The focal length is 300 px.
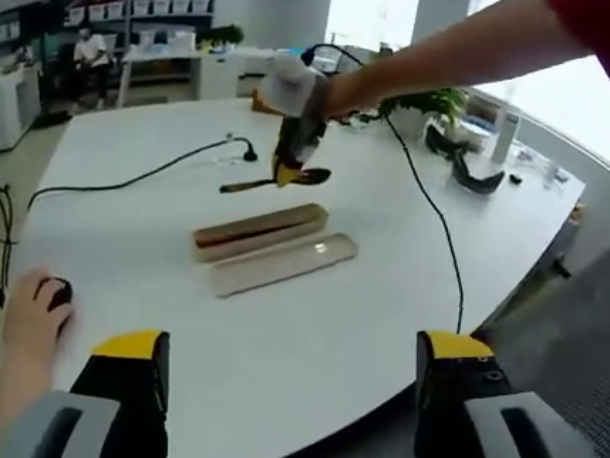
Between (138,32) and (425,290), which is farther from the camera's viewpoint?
(138,32)

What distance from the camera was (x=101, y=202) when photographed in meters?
0.50

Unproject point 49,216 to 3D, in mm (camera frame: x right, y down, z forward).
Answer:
(-496, -7, 428)

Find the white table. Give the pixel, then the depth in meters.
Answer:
(286,336), 0.356 meters

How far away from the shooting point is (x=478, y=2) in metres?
1.91

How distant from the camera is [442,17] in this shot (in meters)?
2.31

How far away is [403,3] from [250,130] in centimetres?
332.3

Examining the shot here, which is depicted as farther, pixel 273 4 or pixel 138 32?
pixel 273 4

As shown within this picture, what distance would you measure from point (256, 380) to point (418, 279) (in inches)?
11.77

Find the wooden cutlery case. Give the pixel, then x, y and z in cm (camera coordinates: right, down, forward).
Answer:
(262, 231), at (-6.9, 0.4, 48.5)

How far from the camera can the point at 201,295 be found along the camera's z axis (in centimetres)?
38.3

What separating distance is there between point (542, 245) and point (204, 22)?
6.08 m

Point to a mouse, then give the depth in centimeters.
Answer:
[63,290], 29.7 centimeters

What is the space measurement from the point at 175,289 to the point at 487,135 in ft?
4.22

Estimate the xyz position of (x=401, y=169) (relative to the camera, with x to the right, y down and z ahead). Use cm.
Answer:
(27.5, -16.4, 81.4)

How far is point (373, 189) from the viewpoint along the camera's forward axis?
685 mm

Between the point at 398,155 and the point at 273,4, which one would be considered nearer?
the point at 398,155

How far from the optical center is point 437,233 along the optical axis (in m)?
0.58

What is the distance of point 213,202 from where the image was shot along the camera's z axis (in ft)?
1.82

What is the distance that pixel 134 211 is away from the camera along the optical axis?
49.4cm
